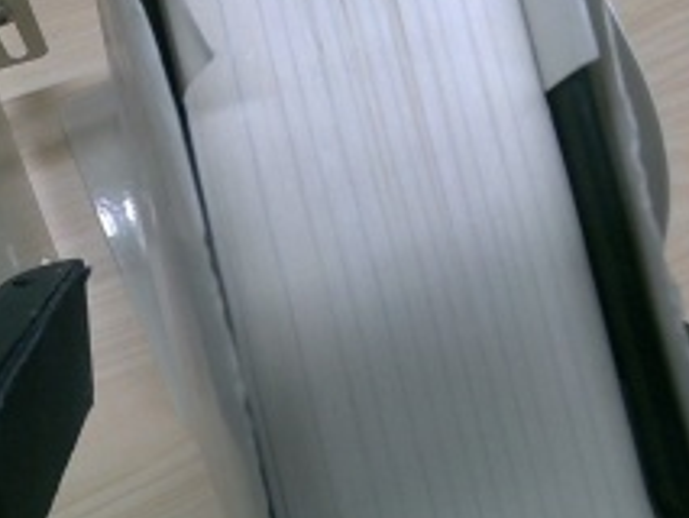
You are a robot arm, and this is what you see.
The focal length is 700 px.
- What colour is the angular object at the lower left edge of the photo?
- Black
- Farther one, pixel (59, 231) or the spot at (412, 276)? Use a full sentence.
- Of pixel (59, 231) and the spot at (412, 276), the one farther from the camera is pixel (59, 231).
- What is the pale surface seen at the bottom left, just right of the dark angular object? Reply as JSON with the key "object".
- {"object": "wood-grain tabletop"}
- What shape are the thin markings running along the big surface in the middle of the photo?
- Long, roughly parallel lines
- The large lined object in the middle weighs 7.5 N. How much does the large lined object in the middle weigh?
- 7.5 N
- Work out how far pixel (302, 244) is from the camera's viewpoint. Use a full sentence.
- Looking through the camera, pixel (302, 244) is about 67 millimetres away.
